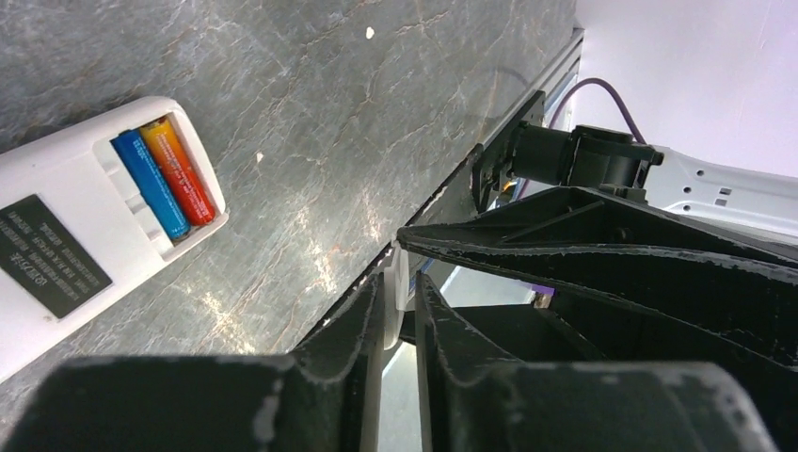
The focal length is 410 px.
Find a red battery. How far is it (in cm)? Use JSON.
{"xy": [165, 146], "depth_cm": 13.8}
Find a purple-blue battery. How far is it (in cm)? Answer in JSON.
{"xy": [128, 143], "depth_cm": 12.7}
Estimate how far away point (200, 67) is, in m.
0.153
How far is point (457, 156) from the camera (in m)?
0.378
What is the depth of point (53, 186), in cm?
11.1
